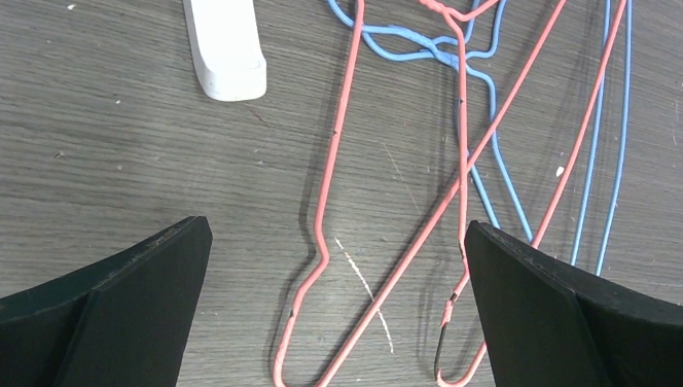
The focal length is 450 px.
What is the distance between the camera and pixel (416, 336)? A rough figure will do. About 27 cm.
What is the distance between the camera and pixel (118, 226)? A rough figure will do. About 20 cm.
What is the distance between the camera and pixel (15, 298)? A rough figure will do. About 8 cm.
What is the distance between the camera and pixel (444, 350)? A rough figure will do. About 28 cm.
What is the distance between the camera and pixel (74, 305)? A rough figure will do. About 8 cm.
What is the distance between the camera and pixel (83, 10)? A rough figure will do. About 20 cm.
